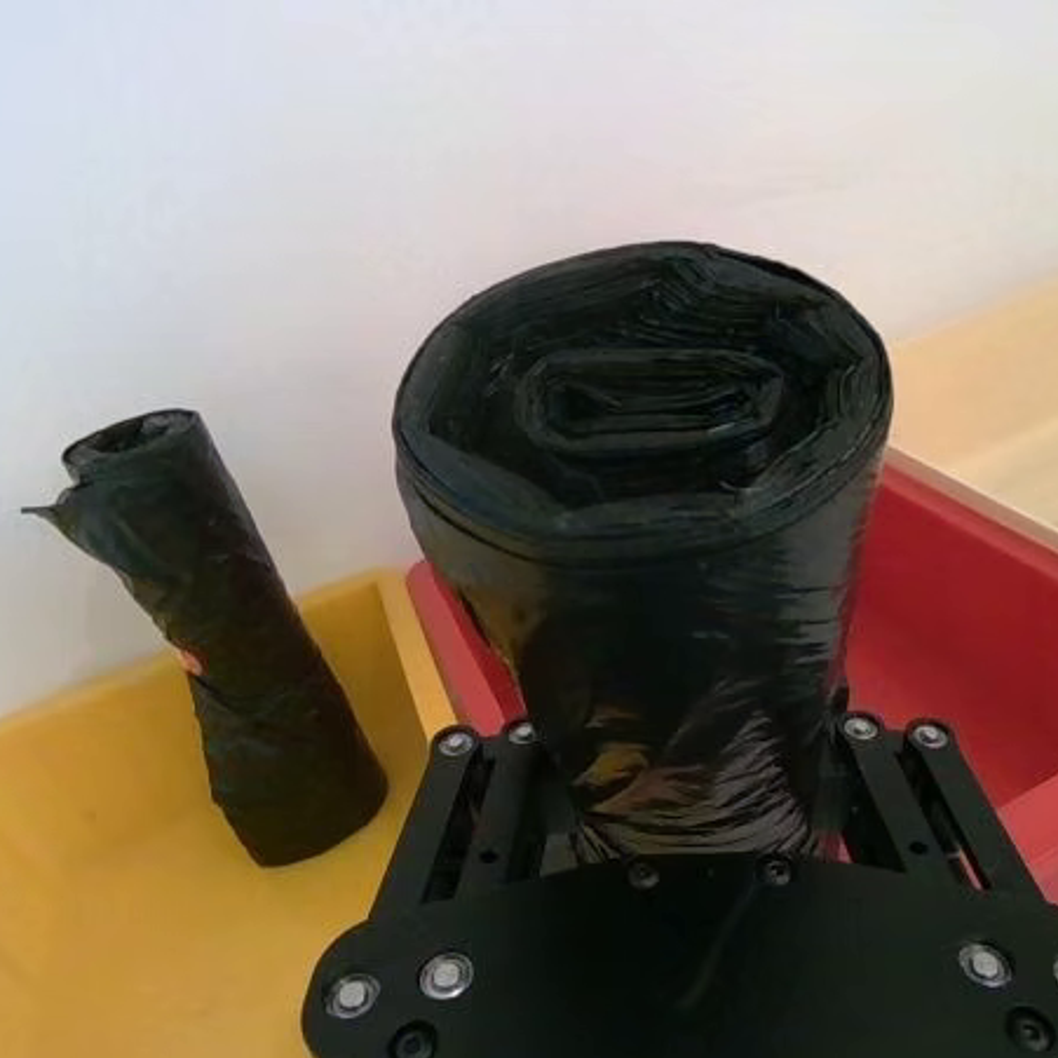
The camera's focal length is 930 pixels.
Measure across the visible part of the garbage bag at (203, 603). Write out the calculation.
Real size ≈ 16.7 cm
Edges: (95, 435), (351, 832)
Size in the image = √((351 - 95)² + (832 - 435)²) = 472 px
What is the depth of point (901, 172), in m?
0.429
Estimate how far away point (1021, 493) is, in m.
0.463
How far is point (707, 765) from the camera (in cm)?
11.8
